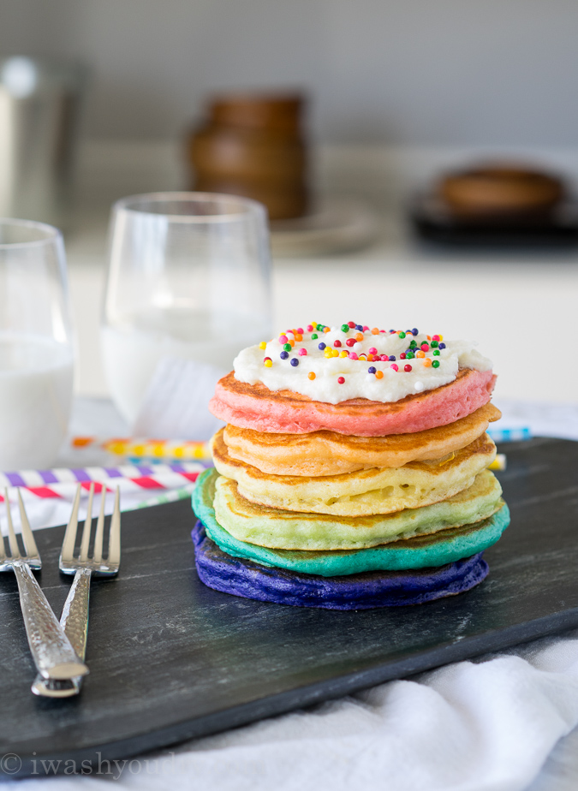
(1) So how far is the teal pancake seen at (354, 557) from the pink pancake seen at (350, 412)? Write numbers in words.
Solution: Fifty-two millimetres
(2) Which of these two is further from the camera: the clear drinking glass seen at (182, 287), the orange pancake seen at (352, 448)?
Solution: The clear drinking glass
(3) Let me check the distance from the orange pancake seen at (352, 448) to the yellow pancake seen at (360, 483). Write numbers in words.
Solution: Fourteen millimetres
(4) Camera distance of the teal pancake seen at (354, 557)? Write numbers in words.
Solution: Five hundred thirteen millimetres
